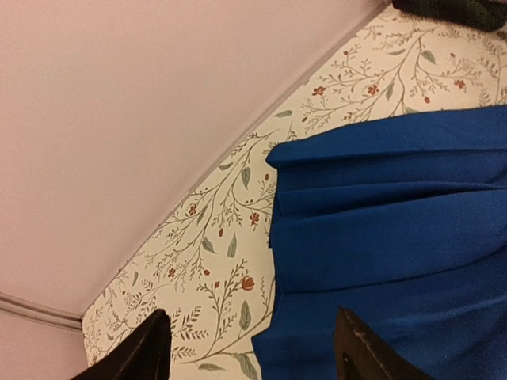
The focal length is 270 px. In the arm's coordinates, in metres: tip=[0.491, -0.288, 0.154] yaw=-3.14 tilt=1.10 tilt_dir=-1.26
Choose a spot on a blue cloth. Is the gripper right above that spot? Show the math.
Blue cloth: pixel (390, 226)
Going straight down, the gripper lands at: (342, 327)
Offset right in the image ≈ 0.055 m
Offset up in the image ≈ 0.069 m
Image right, in the arm's axes = (cos(yaw), sin(yaw)) = (cos(-3.14), sin(-3.14)) = (-1.000, -0.002)
Image up, in the arm's axes = (-sin(yaw), cos(yaw)) = (0.002, -1.000)
Move = offset right * image right + offset up * image up = 0.055 * (-1.000, -0.002) + 0.069 * (0.002, -1.000) = (-0.055, -0.069) m
Target = tip + move = (0.491, -0.288) + (-0.055, -0.069) = (0.436, -0.357) m
Length of the move = sqrt((-0.055)^2 + (-0.069)^2) = 0.088 m
Lined up (within 0.02 m)? 0.088 >= 0.02, so no
